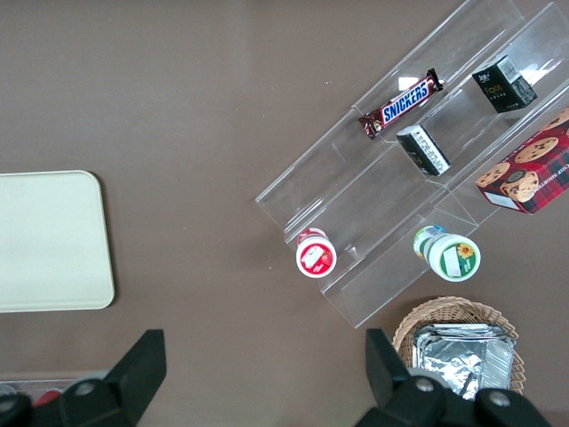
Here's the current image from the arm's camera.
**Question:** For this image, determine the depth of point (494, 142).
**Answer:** 51.1 centimetres, roughly.

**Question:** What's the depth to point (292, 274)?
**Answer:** Around 64.8 centimetres.

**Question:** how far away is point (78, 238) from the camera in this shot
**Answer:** It's about 64.4 centimetres away.

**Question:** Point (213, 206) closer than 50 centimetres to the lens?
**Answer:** nope

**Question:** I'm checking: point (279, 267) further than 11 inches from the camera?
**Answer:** yep

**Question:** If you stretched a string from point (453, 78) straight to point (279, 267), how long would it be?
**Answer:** They're about 42.9 centimetres apart.

